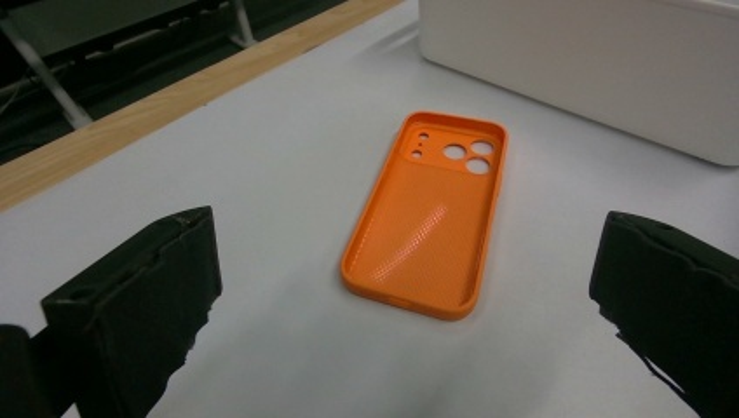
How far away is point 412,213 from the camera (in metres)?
0.24

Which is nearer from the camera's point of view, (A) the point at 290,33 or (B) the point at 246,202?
(B) the point at 246,202

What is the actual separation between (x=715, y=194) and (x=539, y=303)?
148 mm

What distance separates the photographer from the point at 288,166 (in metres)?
0.28

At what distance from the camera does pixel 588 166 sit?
10.18 inches

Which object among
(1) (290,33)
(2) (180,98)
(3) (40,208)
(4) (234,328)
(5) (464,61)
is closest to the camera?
(4) (234,328)

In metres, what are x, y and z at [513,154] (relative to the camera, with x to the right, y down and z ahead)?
(0.103, -0.040, 0.270)

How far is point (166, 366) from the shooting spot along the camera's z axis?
0.07m

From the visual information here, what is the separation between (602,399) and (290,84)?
1.062 ft

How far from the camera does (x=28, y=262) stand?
23.2 cm

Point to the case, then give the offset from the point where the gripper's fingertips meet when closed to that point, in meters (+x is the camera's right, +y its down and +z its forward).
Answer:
(427, 213), offset (0.027, -0.005, 0.124)

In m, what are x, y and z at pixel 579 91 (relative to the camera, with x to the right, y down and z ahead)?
(0.154, -0.087, 0.276)

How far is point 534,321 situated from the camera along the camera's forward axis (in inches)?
7.50

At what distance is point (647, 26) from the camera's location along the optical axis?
22.5cm

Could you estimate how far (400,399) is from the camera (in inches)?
6.70

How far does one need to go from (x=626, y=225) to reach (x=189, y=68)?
1.89 m

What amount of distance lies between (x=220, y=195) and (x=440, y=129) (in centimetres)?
16.6

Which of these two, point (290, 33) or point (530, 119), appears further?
point (290, 33)
